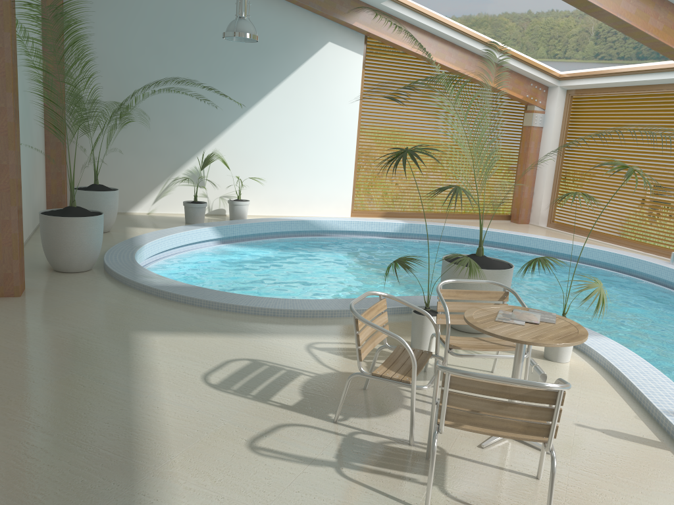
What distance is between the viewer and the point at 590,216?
12290mm

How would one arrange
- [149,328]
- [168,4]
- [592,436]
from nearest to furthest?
[592,436] < [149,328] < [168,4]

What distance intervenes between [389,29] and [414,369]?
9475 mm

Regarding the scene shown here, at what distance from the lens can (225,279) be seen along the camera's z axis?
7642 millimetres

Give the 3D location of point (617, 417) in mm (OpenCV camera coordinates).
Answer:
(1881, 1109, 3912)

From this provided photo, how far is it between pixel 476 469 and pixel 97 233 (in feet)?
16.2

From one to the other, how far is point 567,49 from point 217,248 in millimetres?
12923

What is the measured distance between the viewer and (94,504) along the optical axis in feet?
8.68

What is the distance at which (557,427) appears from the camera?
267 cm

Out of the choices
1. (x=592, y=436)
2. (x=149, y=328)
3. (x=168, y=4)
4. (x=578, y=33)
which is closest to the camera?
(x=592, y=436)

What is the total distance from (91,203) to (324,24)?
222 inches

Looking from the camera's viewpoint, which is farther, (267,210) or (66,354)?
(267,210)

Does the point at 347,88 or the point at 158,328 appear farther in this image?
the point at 347,88

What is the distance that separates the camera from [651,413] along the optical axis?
3.97 meters

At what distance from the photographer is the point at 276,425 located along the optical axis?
3.48 metres

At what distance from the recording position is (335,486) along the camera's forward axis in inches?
115

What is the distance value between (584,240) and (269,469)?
1009 centimetres

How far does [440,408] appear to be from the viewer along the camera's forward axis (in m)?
2.77

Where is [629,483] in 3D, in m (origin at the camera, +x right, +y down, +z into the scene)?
(1.57, 1.24, 3.14)

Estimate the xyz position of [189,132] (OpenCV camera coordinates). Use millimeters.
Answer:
(-2715, -2217, 10772)

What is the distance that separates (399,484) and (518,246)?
9.02 metres

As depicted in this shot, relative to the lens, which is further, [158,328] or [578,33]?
[578,33]

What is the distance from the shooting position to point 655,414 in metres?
3.93
